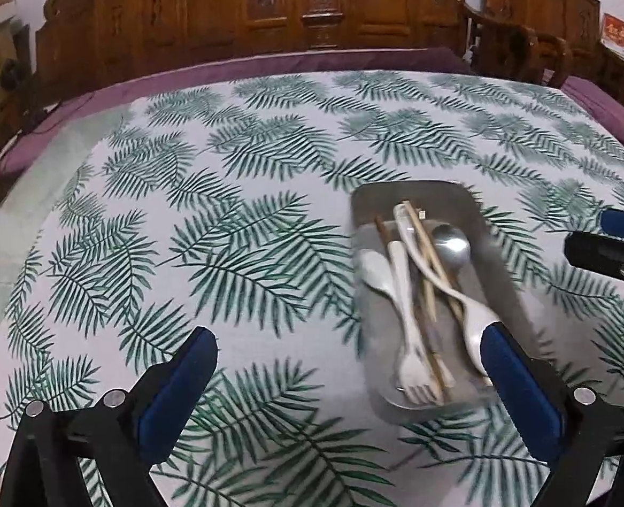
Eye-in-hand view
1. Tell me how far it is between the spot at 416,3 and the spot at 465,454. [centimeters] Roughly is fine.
My estimate is 144cm.
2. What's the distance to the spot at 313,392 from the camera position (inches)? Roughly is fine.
About 9in.
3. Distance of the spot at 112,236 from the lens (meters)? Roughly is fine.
The camera is 0.37m from the spot at 112,236.
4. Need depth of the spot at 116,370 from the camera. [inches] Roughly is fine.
10in.
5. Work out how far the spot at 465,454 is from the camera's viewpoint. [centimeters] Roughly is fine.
Estimated at 19cm.
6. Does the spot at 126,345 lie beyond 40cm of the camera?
no
